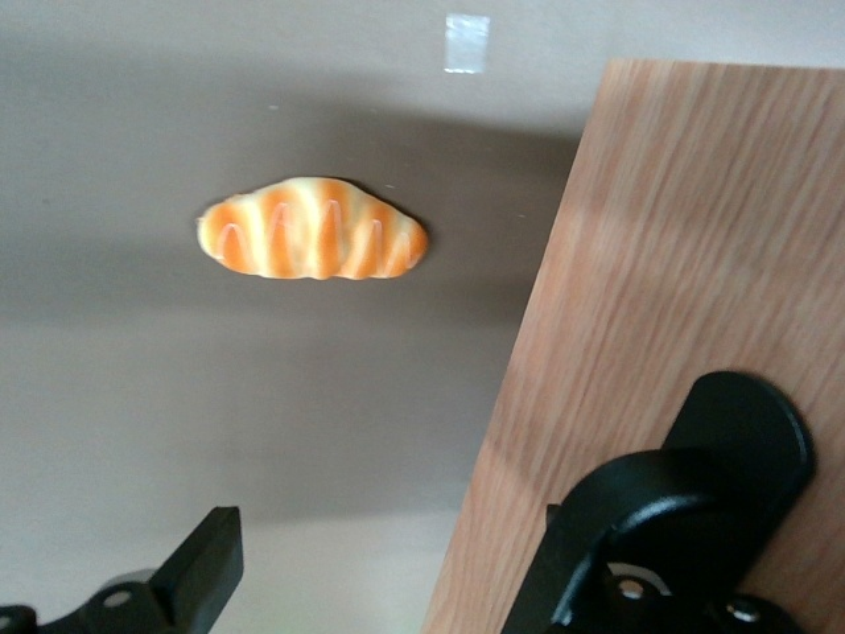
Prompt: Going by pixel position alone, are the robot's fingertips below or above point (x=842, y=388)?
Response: The robot's fingertips appear below point (x=842, y=388) in the picture.

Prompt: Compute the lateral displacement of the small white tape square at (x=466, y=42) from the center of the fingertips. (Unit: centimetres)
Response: It's 3.7 centimetres right.

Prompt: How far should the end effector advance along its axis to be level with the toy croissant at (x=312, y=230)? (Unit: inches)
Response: It's 5.8 inches.

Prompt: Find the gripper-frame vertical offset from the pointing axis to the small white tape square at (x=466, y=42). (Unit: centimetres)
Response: Move the gripper 19.3 centimetres up.

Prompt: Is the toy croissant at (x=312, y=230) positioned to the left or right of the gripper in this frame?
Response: Left.

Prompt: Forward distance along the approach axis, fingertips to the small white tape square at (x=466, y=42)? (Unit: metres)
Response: 0.172 metres more.

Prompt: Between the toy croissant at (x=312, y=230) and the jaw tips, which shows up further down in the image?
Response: The jaw tips are further down in the image.

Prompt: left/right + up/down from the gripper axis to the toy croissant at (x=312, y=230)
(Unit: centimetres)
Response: Move the gripper 5.3 centimetres left and 8.3 centimetres up.

